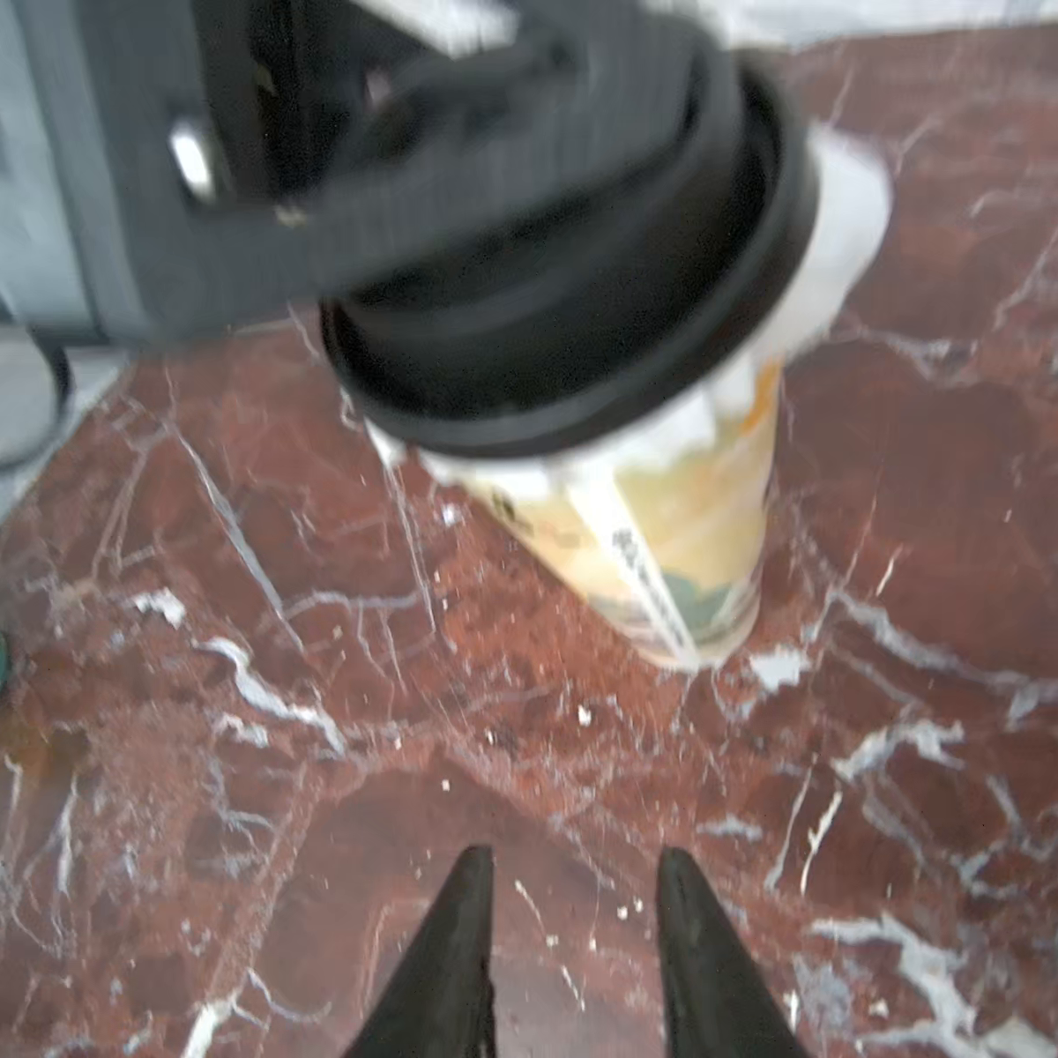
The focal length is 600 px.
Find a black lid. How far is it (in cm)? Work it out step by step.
Location: (503, 354)
Edge pixels: (385, 431), (805, 135)
Apparent size = sqrt((805 - 385)^2 + (431 - 135)^2) = 514 px
Real size ≈ 7.9 cm
Distance from the camera = focal length * real size / apparent size = 600 * 7.9 / 514 = 9.2 cm
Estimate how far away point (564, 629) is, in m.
0.263
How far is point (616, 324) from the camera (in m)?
0.089
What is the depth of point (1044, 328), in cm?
25.0
